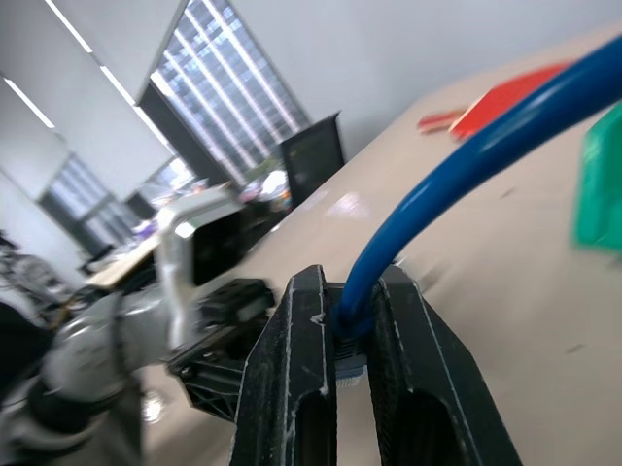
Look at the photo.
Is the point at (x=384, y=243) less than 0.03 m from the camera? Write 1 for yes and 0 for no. 0
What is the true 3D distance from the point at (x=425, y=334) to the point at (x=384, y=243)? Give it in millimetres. About 18 mm.
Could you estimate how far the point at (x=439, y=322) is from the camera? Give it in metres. About 0.069 m.
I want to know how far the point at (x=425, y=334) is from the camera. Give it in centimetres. About 6.6 cm.
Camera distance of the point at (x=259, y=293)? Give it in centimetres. About 22.2 cm.
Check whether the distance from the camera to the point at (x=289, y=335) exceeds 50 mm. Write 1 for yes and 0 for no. 1
